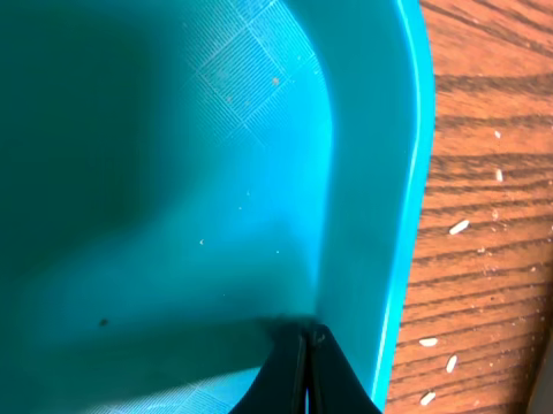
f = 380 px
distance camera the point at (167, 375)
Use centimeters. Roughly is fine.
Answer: Around 9 centimeters.
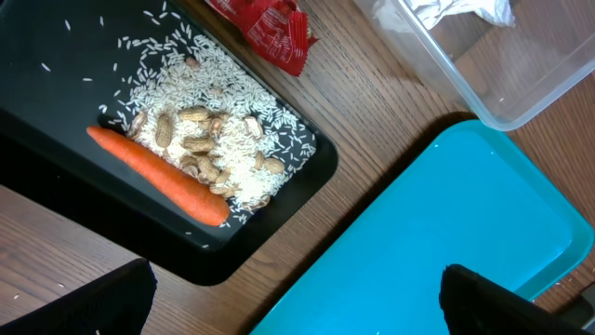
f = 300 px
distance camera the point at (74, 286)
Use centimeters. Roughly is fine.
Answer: Around 31 centimeters.
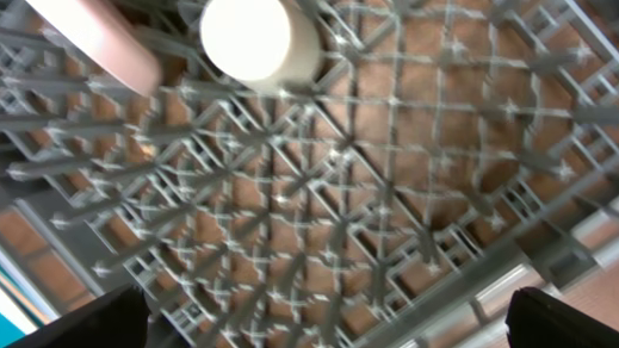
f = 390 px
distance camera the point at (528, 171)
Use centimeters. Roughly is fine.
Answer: Around 31 centimeters.
